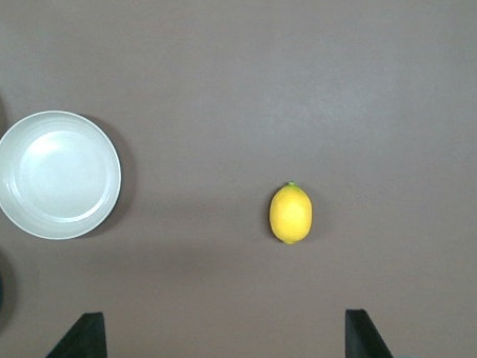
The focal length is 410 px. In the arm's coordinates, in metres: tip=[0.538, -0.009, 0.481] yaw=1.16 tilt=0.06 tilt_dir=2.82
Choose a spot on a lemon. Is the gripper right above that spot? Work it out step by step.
Lemon: pixel (291, 203)
Spot straight below the gripper: (245, 190)
Gap right in the picture ≈ 0.068 m
Gap up in the picture ≈ -0.015 m
Picture right, in the arm's axes = (cos(yaw), sin(yaw)) = (cos(1.16), sin(1.16)) = (0.399, 0.917)
Picture up, in the arm's axes = (-sin(yaw), cos(yaw)) = (-0.917, 0.399)
Move = gap right * picture right + gap up * picture up = 0.068 * (0.399, 0.917) + (-0.015) * (-0.917, 0.399) = (0.041, 0.056) m
Target = tip + move = (0.538, -0.009) + (0.041, 0.056) = (0.579, 0.047) m
Length of the move = sqrt(0.041^2 + 0.056^2) = 0.069 m
Lined up (within 0.02 m)? 0.069 >= 0.02, so no
